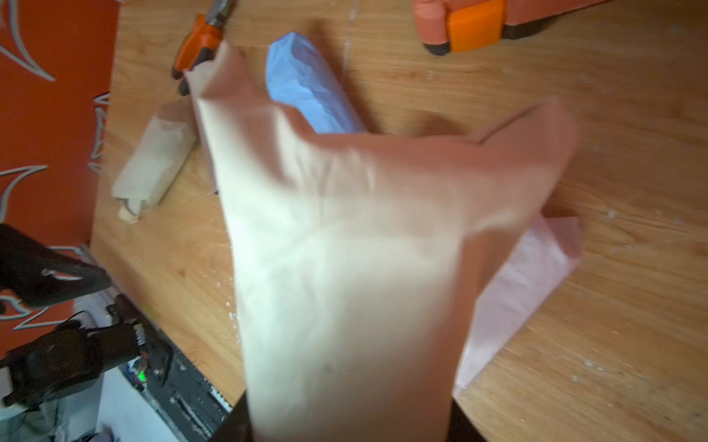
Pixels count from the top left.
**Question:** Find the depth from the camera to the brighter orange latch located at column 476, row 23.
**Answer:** approximately 17.6 cm

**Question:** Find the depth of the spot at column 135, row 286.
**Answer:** approximately 48.2 cm

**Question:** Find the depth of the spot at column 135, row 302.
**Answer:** approximately 48.3 cm

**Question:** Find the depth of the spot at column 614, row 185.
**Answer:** approximately 17.1 cm

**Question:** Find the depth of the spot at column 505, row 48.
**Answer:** approximately 19.9 cm

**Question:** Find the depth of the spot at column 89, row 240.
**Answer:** approximately 61.2 cm

